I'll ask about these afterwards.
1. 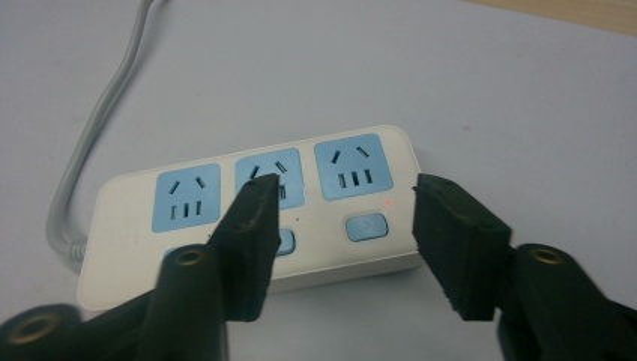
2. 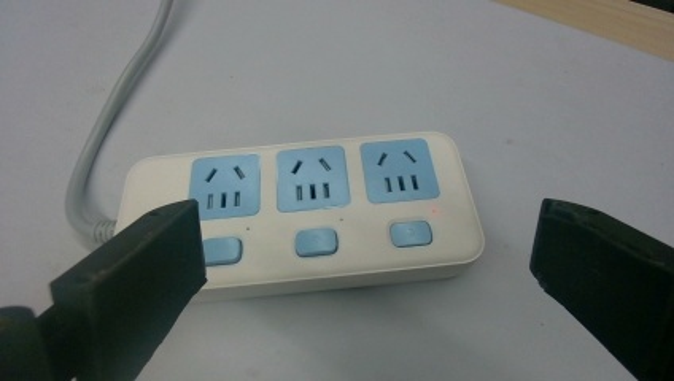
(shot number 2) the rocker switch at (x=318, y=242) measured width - 12 mm
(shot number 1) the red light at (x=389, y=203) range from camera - 149 mm
